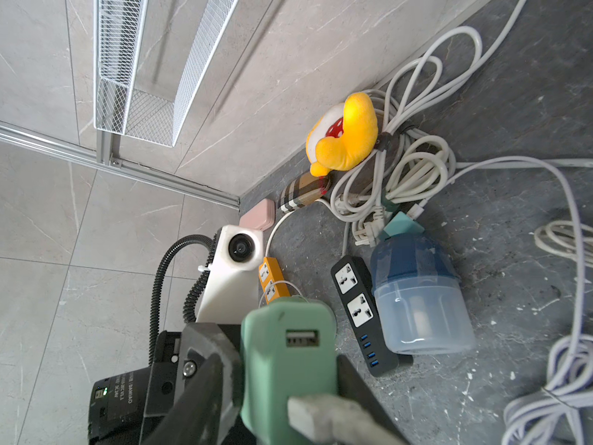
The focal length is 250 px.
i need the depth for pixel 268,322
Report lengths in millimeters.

77

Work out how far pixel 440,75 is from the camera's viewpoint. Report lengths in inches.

14.3

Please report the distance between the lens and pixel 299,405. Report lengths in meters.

0.069

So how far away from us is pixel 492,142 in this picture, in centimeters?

31.0

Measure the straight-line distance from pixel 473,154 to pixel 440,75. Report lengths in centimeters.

12.0

